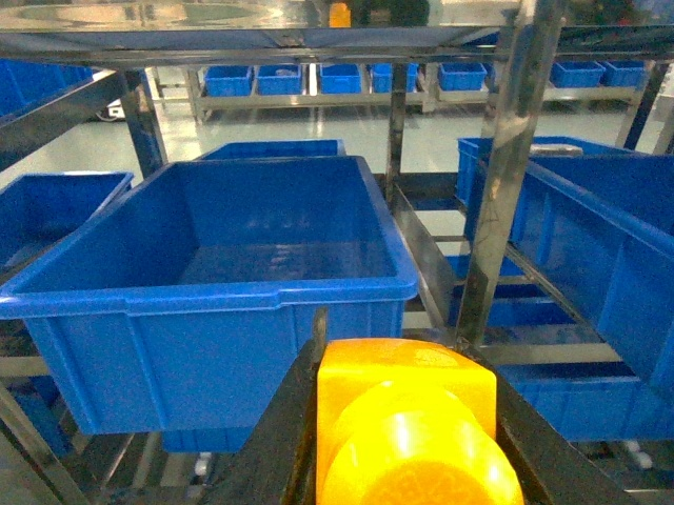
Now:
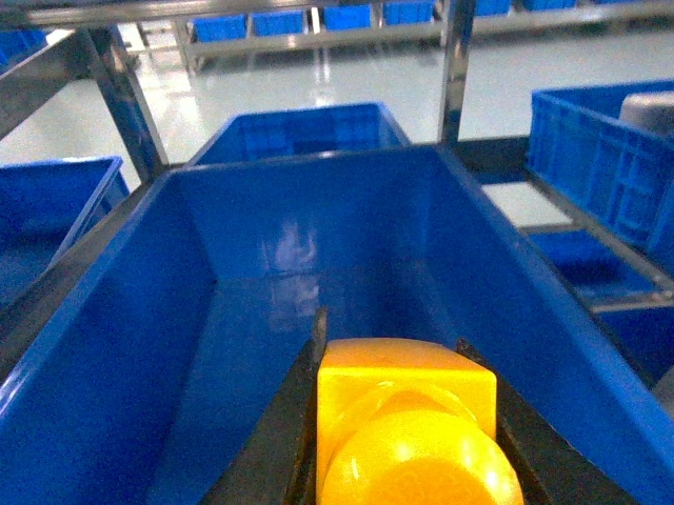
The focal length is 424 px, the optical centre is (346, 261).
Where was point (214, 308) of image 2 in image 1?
[194, 263]
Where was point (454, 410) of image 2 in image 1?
on the gripper
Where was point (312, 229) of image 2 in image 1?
[270, 212]
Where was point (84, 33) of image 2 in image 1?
[121, 73]
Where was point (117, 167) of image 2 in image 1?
[129, 180]
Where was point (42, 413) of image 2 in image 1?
[90, 253]
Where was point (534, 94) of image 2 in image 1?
[459, 140]
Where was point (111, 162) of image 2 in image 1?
[124, 176]
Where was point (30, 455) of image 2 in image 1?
[83, 269]
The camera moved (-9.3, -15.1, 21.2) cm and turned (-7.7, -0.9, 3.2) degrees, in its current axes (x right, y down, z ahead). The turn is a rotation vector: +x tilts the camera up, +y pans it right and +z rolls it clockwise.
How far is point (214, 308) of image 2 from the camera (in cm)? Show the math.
In image 1: (194, 263)
Lens distortion: small
Without the rotation = (194, 263) rotated by (7.7, 0.9, -3.2) degrees = (199, 214)
Shift in y = 214 − 308 = -94 px
Pixels from centre = 214 − 261 = -47 px
Depth = (focal length × move down − pixels from centre × move ahead) / shift = (424 × (-15.1) − (-47) × 21.2) / (-94) = (-6402.4 − (-996.4)) / (-94) = -5406 / (-94) = 57.5 cm
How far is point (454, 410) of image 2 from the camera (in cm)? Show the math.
In image 1: it moves with the camera, so can't triangulate
Estimated depth ≈ 6.9 cm
